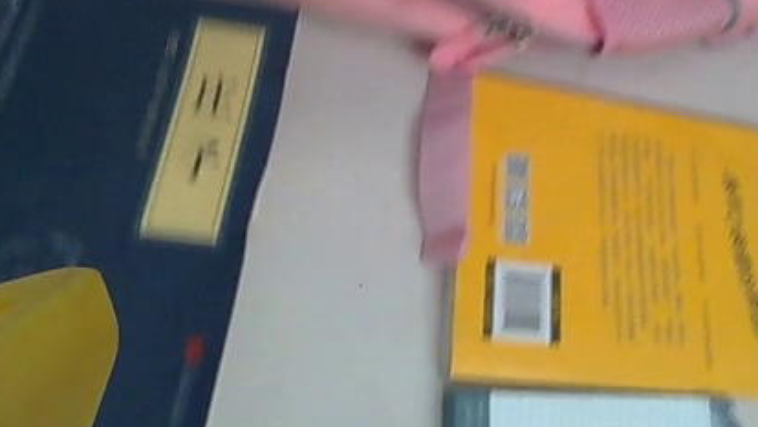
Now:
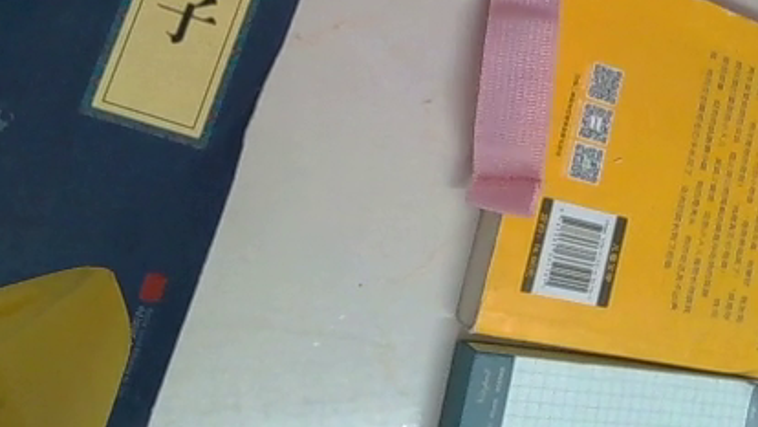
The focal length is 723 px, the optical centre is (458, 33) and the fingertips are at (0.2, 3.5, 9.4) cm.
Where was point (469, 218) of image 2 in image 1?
[434, 288]
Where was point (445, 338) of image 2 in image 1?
[434, 392]
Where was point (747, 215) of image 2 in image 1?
[664, 255]
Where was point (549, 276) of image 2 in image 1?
[504, 321]
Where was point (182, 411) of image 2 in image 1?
out of view
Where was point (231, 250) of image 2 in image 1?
[253, 335]
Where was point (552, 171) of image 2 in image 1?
[489, 238]
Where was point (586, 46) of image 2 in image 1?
[497, 142]
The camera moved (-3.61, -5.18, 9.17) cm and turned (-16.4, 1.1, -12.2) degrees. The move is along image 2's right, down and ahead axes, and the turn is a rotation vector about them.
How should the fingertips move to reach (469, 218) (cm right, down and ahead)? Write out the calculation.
In image 1: (434, 288)
Lens distortion: small
Without the rotation = (434, 288) rotated by (16.4, -1.1, 12.2) degrees = (393, 61)
Shift in y = 61 - 218 = -157 px
Pixels from centre = 61 - 33 = 28 px
Depth = (focal length * move down - pixels from centre * move ahead) / shift = (723 * (-5.18) - 28 * 9.17) / (-157) = (-3745.14 - 256.76) / (-157) = -4001.9 / (-157) = 25.5 cm
Right of the camera = (x - centre x) * depth / focal length = (469 - 458) * 25.5 / 723 = 0.4 cm
Down from the camera = (y - centre y) * depth / focal length = (218 - 33) * 25.5 / 723 = 6.5 cm
Offset = (right, down, depth) - fingertips = (0.4, 6.5, 25.5) - (0.2, 3.5, 9.4) = (0.2, 3.0, 16.1) cm
If I closed now, would that point be between the fingertips? no
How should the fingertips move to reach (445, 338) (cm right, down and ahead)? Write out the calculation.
In image 1: (434, 392)
Lens distortion: small
Without the rotation = (434, 392) rotated by (16.4, -1.1, 12.2) degrees = (375, 149)
Shift in y = 149 - 338 = -189 px
Pixels from centre = 149 - 33 = 116 px
Depth = (focal length * move down - pixels from centre * move ahead) / shift = (723 * (-5.18) - 116 * 9.17) / (-189) = (-3745.14 - 1063.72) / (-189) = -4808.86 / (-189) = 25.4 cm
Right of the camera = (x - centre x) * depth / focal length = (445 - 458) * 25.4 / 723 = -0.5 cm
Down from the camera = (y - centre y) * depth / focal length = (338 - 33) * 25.4 / 723 = 10.7 cm
Offset = (right, down, depth) - fingertips = (-0.5, 10.7, 25.4) - (0.2, 3.5, 9.4) = (-0.7, 7.2, 16.0) cm
If I closed now, would that point be between the fingertips? no
